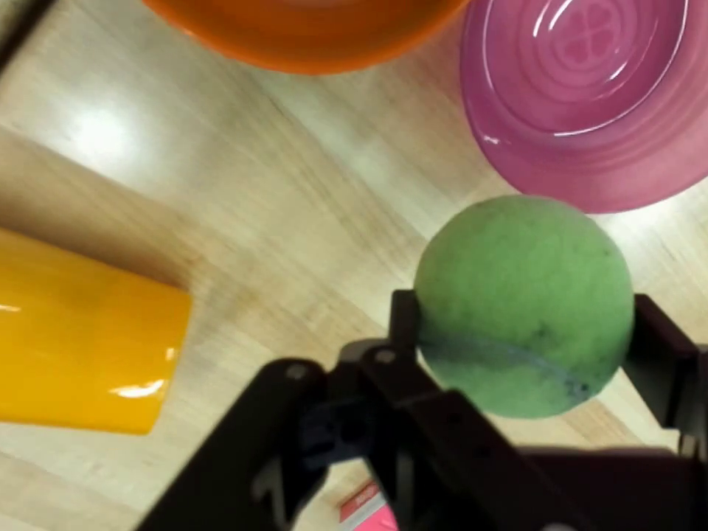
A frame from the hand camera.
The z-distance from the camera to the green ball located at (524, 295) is 12.9 cm.
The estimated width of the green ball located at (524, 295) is 5.6 cm.
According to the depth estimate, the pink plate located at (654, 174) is 21.4 cm from the camera.
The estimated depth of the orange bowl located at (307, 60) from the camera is 15.7 cm.
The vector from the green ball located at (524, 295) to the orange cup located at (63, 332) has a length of 17.4 cm.
